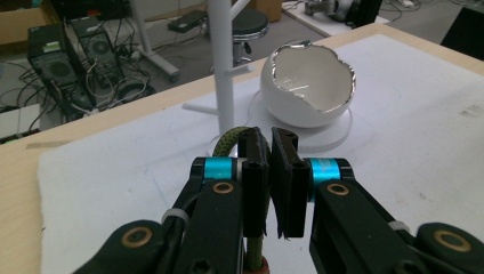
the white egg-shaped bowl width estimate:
12.3 cm
